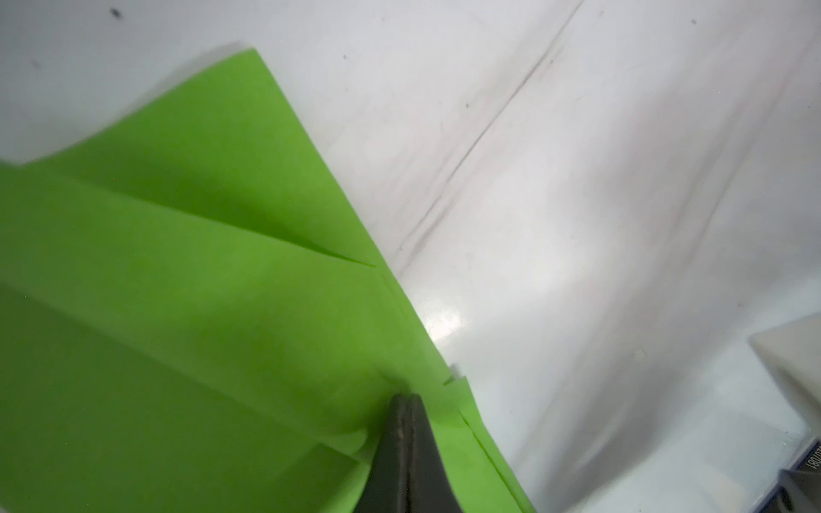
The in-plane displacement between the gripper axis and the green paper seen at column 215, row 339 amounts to 4.8 centimetres left and 3.6 centimetres up.
